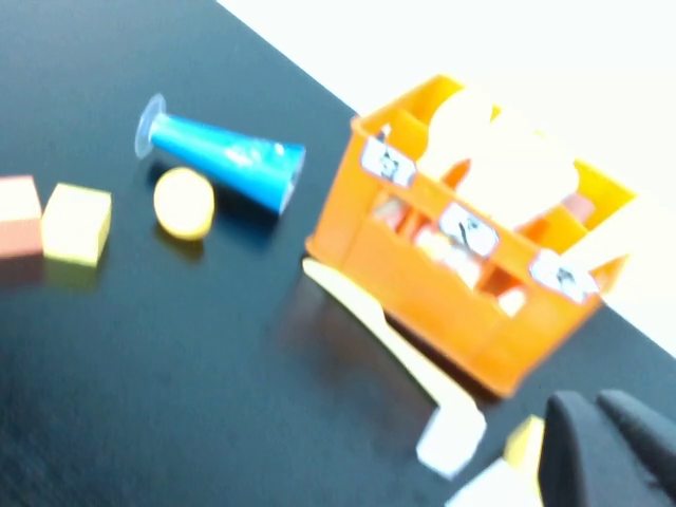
What's the depth of the surface at column 134, row 401 in this frame in centimeters?
Approximately 40.0 centimeters.

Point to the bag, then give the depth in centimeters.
No bag in this image.

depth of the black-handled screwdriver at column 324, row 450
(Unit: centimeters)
No black-handled screwdriver in this image.

i need the depth for the holder at column 465, row 275
(Unit: centimeters)
Approximately 45.4 centimeters.

